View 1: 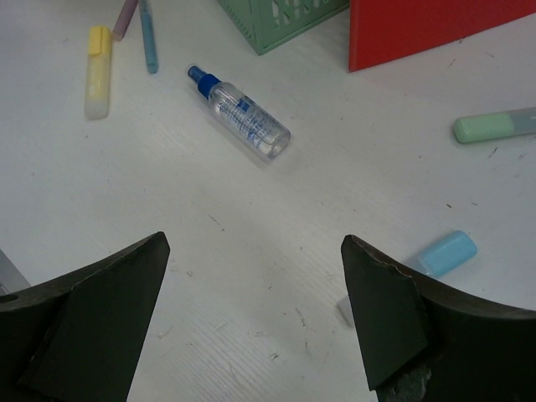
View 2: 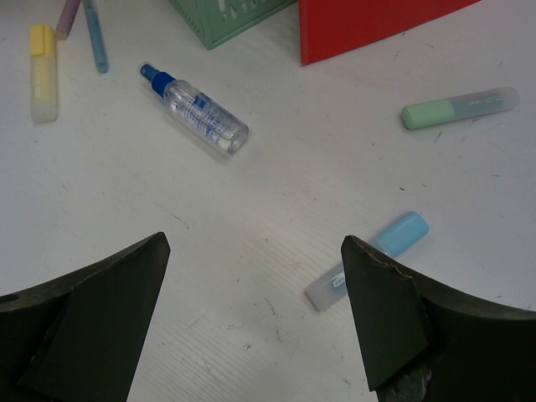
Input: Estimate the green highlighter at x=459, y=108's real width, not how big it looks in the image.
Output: 2.2 centimetres
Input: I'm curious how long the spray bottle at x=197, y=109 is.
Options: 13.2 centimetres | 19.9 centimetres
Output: 13.2 centimetres
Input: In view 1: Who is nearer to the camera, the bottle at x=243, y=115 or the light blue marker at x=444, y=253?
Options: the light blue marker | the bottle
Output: the light blue marker
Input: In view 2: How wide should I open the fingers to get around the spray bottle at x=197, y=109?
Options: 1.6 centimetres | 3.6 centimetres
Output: 3.6 centimetres
